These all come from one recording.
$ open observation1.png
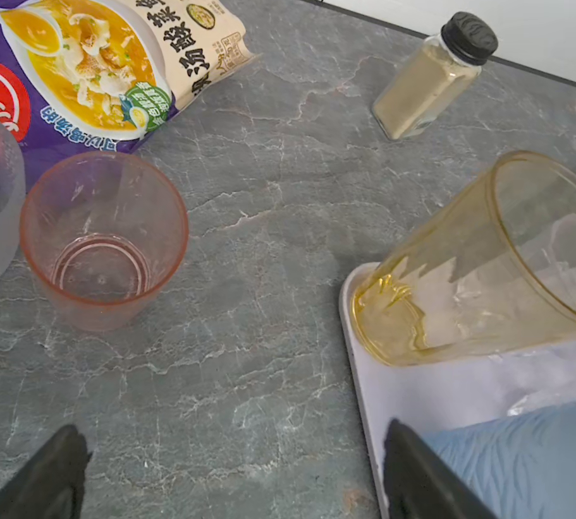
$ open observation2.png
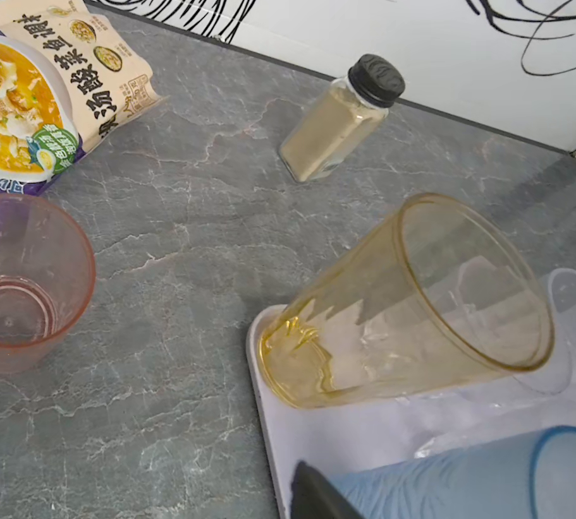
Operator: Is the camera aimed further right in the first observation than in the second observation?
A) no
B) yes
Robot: A) no
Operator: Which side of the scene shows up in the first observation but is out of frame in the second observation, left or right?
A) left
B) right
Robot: A) left
